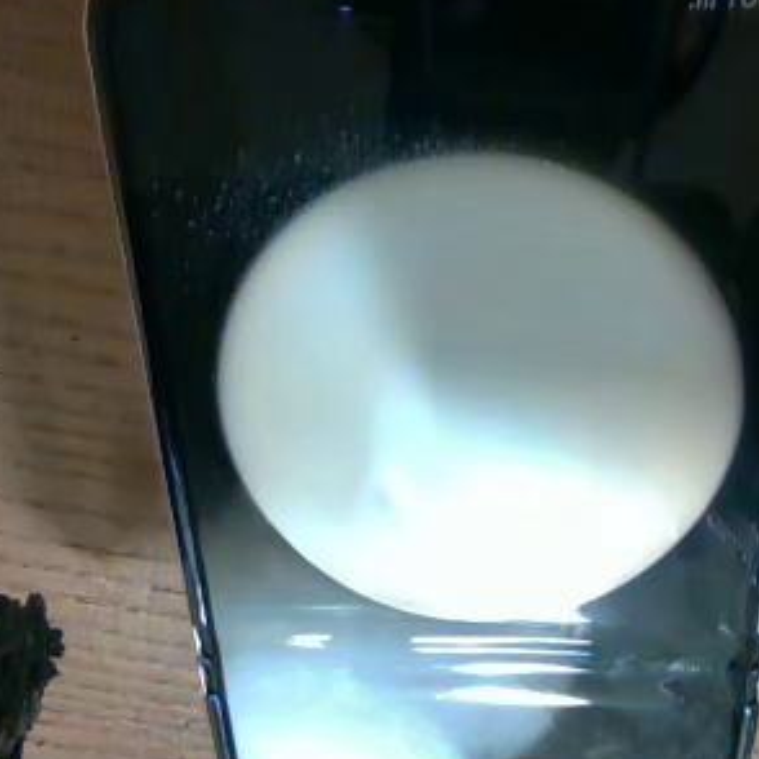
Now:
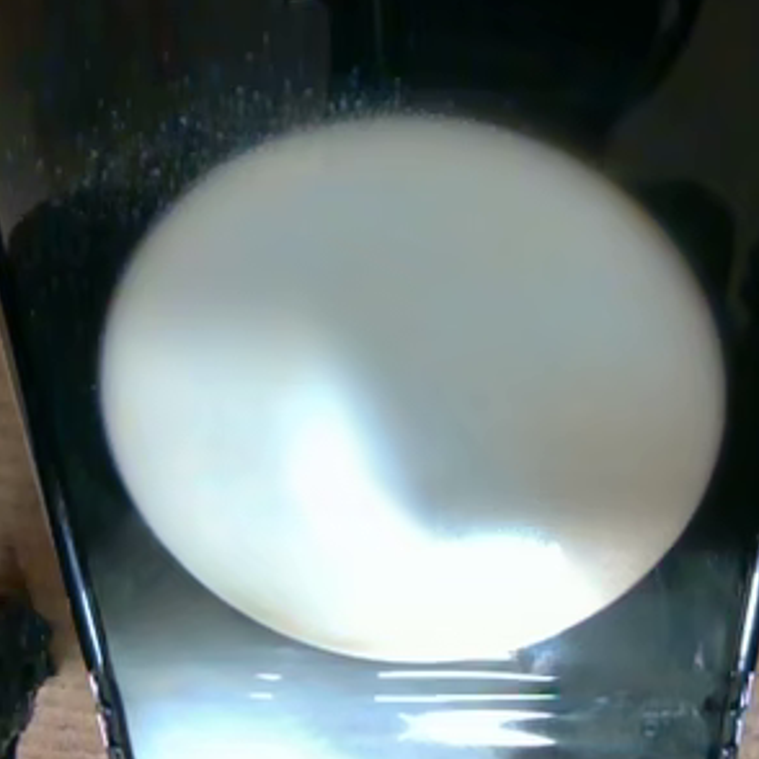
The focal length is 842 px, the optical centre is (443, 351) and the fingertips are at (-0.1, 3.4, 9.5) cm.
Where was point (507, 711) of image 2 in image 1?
[552, 671]
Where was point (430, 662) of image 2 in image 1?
[486, 622]
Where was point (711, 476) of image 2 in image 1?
[731, 456]
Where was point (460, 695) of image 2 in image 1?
[511, 655]
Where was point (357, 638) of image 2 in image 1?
[425, 600]
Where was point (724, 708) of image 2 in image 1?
[746, 669]
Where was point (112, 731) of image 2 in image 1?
[210, 681]
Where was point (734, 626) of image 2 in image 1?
[753, 592]
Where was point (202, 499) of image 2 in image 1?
[299, 474]
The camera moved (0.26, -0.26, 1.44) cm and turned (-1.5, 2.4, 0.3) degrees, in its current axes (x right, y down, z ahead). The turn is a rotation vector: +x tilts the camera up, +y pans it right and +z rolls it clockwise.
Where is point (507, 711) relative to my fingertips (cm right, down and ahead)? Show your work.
Match in image 1: (552, 671)
Lens distortion: small
Corrected for the turn = (552, 671) rotated by (1.5, -2.4, -0.3) degrees = (517, 644)
Disparity in y = 644 - 711 = -67 px
Pixels from centre = 644 - 351 = 293 px
Depth = (focal length * move down - pixels from centre * move ahead) / disparity = (842 * (-0.26) - 293 * 1.44) / (-67) = (-218.92 - 421.92) / (-67) = -640.84 / (-67) = 9.6 cm
Right of the camera = (x - centre x) * depth / focal length = (507 - 443) * 9.6 / 842 = 0.7 cm
Down from the camera = (y - centre y) * depth / focal length = (711 - 351) * 9.6 / 842 = 4.1 cm
From the fingertips = (right, down, depth) - fingertips = (0.7, 4.1, 9.6) - (-0.1, 3.4, 9.5) = (0.8, 0.7, 0.1) cm
Between the fingers? yes
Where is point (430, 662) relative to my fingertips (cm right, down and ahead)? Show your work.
Match in image 1: (486, 622)
Lens distortion: small
Corrected for the turn = (486, 622) rotated by (1.5, -2.4, -0.3) degrees = (452, 597)
Disparity in y = 597 - 662 = -65 px
Pixels from centre = 597 - 351 = 246 px
Depth = (focal length * move down - pixels from centre * move ahead) / disparity = (842 * (-0.26) - 246 * 1.44) / (-65) = (-218.92 - 354.24) / (-65) = -573.16 / (-65) = 8.8 cm
Right of the camera = (x - centre x) * depth / focal length = (430 - 443) * 8.8 / 842 = -0.1 cm
Down from the camera = (y - centre y) * depth / focal length = (662 - 351) * 8.8 / 842 = 3.3 cm
From the fingertips = (right, down, depth) - fingertips = (-0.1, 3.3, 8.8) - (-0.1, 3.4, 9.5) = (0.0, -0.1, -0.7) cm
Between the fingers? yes
